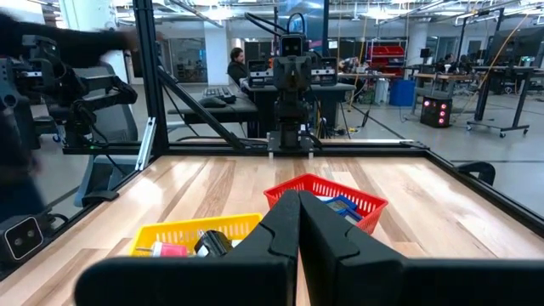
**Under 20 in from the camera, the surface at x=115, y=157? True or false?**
False

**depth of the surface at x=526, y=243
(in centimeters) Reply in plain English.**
From where the picture was taken, the surface at x=526, y=243 is about 39.8 cm away.

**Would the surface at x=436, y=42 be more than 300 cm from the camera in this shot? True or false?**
True

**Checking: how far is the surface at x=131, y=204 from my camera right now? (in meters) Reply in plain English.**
The estimated depth of the surface at x=131, y=204 from the camera is 0.514 m.

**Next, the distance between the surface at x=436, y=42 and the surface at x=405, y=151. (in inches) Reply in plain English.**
Going straight from the surface at x=436, y=42 to the surface at x=405, y=151 covers 206.9 in.

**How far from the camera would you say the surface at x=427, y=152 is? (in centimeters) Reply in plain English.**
The estimated depth of the surface at x=427, y=152 from the camera is 74.5 cm.

